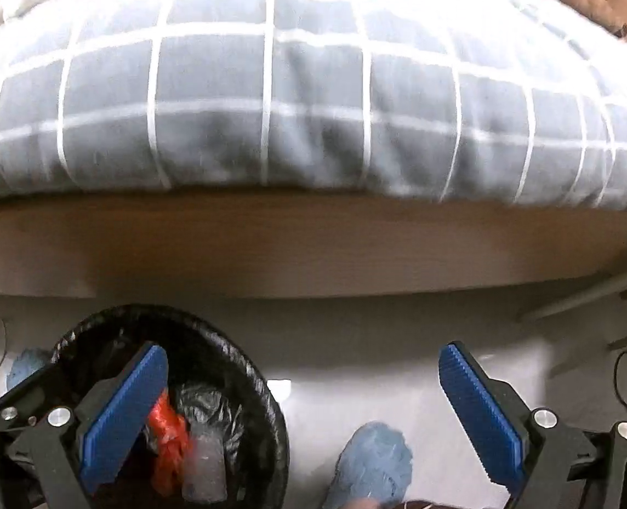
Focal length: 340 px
(1) what is distance of the spot at (483, 197) to the camera
(Unit: centimeters) Answer in JSON.
Solution: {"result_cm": 17.3}
(2) Given the spot at (255, 228) and the spot at (522, 297), return the one closer to the camera. Answer in JSON.
Solution: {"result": "spot at (255, 228)"}
(3) Judging from the image, how far is the spot at (89, 7) from the spot at (522, 36) in centimeters? Answer in JSON.
Solution: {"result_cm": 27.1}
(4) Can you tell how far the spot at (562, 184) is from the camera in centimeters? Answer in JSON.
Solution: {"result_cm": 16.5}
(5) Could you tell me how far apart the spot at (194, 111) and the spot at (483, 197) really are in centimeters? Answer in JSON.
Solution: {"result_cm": 15.5}
